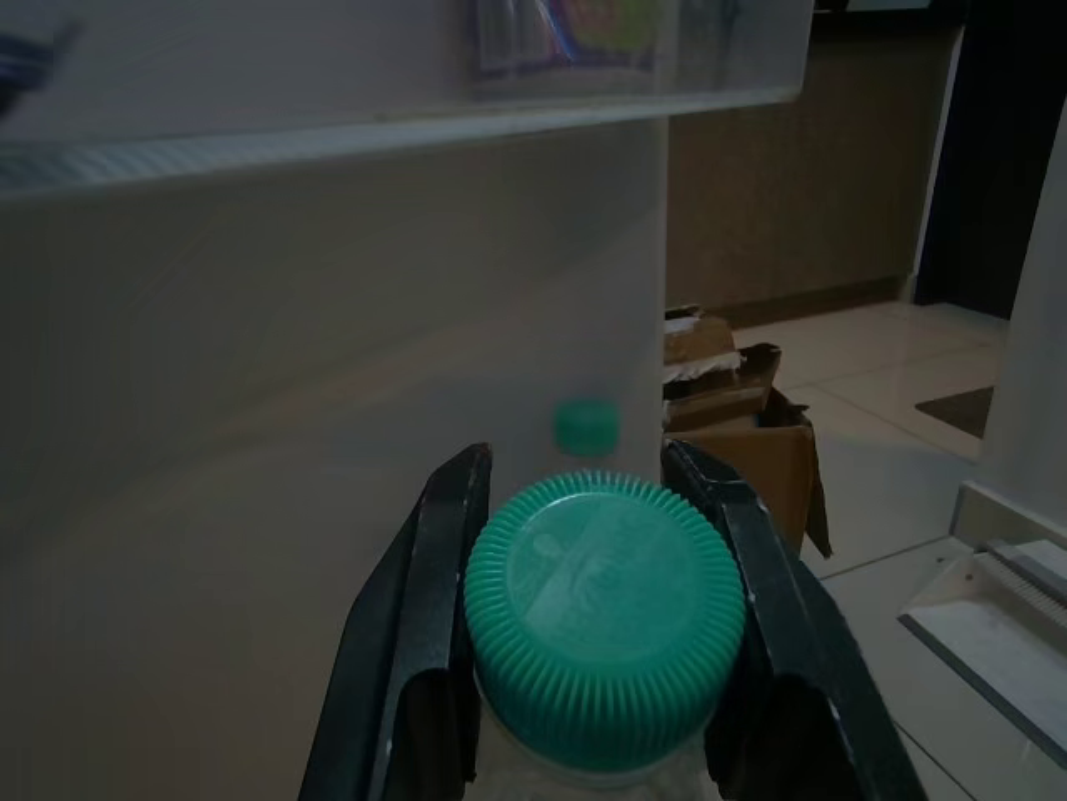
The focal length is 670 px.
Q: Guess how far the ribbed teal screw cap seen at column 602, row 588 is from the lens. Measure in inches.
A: 2.7 in
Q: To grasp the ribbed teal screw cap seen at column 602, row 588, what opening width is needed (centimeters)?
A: 2.8 cm
